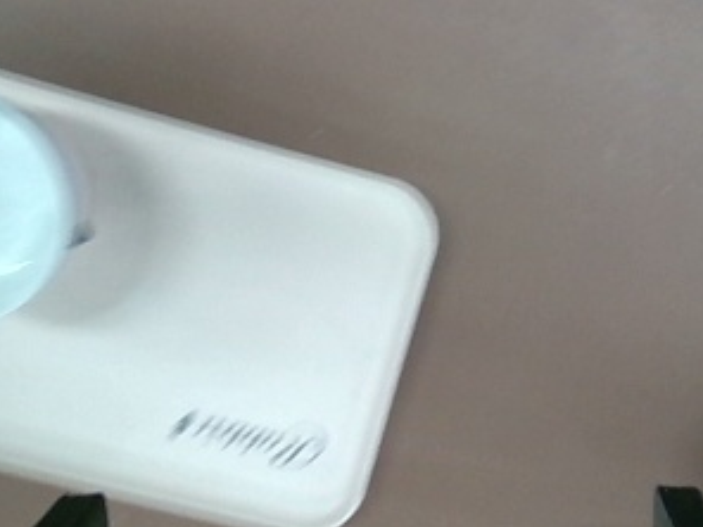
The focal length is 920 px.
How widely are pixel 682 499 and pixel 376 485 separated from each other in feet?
1.425

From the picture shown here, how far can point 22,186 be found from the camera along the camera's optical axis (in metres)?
0.507

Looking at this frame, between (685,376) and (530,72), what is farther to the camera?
(685,376)

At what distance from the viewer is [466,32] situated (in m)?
0.493

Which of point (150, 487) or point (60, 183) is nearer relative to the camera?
point (60, 183)

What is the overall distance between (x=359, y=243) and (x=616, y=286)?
0.492 ft

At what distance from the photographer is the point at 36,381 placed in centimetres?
55.9

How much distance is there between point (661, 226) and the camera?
20.25 inches

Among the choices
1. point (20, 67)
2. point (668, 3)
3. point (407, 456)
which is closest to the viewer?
point (668, 3)

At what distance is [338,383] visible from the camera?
548mm

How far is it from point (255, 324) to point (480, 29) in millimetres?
210

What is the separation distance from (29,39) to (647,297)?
0.375 metres

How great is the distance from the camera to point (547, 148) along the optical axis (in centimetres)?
50.7

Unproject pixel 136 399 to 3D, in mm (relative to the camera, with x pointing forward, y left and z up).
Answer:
(558, 122, -77)

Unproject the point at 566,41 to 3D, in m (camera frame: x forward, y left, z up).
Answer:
(0.491, -0.119, 0.123)

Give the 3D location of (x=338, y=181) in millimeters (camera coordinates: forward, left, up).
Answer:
(517, 6, 47)

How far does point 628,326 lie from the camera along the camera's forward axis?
0.531 meters

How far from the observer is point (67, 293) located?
54.4 cm

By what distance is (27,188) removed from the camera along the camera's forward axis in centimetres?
50.7

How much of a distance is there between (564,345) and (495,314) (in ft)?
0.147

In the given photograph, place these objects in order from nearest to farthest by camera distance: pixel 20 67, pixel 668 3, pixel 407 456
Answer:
pixel 668 3, pixel 20 67, pixel 407 456

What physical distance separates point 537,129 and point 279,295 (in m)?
0.174

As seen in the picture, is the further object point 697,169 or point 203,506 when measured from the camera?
point 203,506
